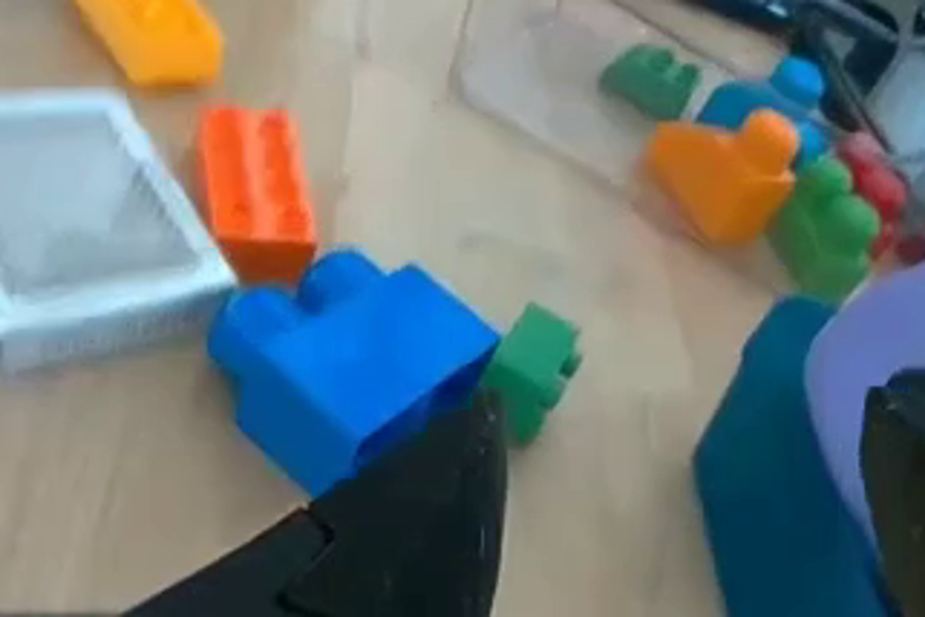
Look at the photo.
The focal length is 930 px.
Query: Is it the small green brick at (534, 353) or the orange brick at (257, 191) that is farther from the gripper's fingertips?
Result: the orange brick
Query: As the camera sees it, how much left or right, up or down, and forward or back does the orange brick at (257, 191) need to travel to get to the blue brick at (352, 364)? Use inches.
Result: 1.7 inches to the right, 2.0 inches down, 1.9 inches back
